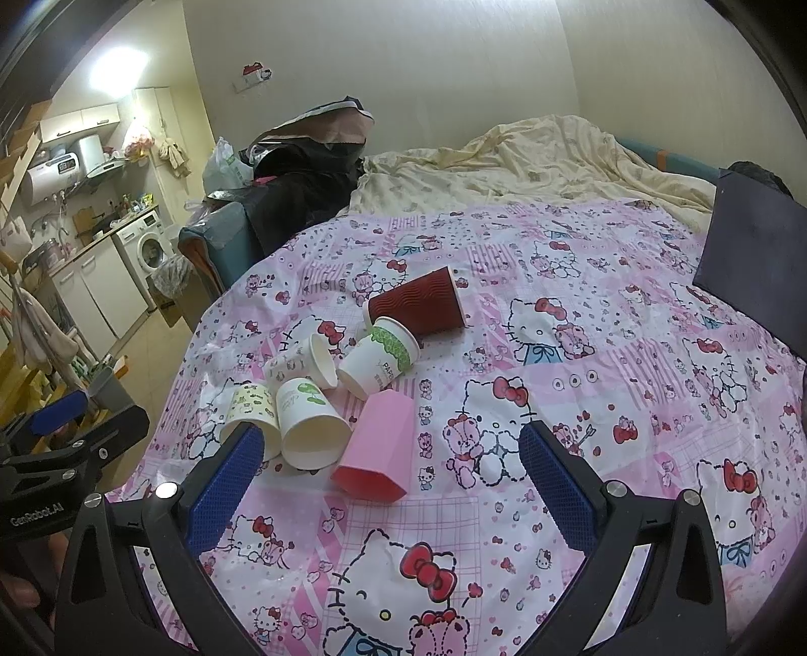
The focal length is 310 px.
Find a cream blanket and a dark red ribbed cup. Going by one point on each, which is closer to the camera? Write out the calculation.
Cream blanket: pixel (556, 160), depth: about 107.6 cm
Dark red ribbed cup: pixel (427, 306), depth: about 38.8 cm
Compare the depths: 38.8 < 107.6
Answer: dark red ribbed cup
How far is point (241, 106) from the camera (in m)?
1.25
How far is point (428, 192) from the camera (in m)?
1.06
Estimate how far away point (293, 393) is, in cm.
30.4
